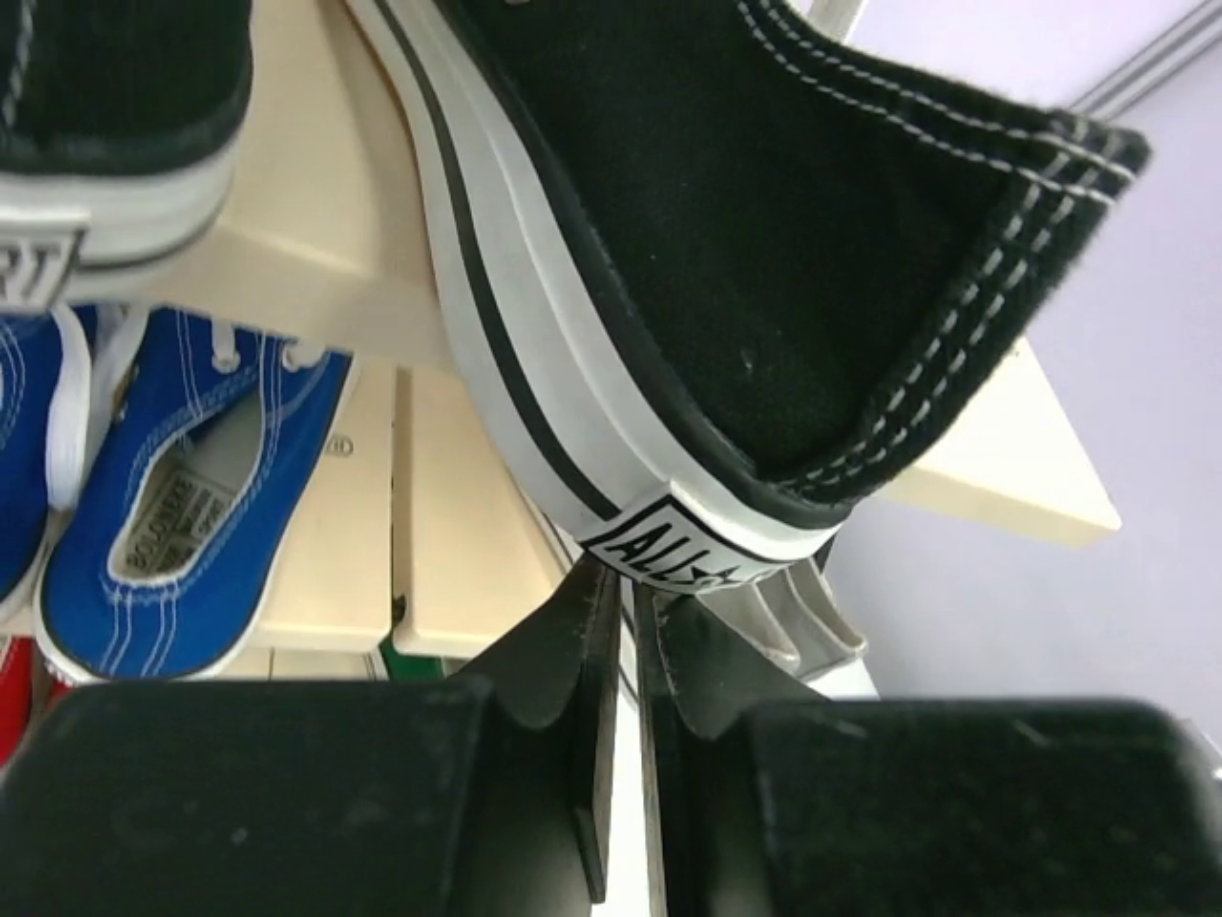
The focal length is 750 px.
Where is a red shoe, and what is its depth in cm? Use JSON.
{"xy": [10, 650], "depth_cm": 34.7}
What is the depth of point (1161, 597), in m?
0.715
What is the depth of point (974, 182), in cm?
6.9
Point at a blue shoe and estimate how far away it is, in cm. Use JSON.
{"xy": [155, 581], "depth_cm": 19.8}
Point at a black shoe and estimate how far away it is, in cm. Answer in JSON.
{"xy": [739, 249], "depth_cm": 8.8}
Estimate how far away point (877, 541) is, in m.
0.929
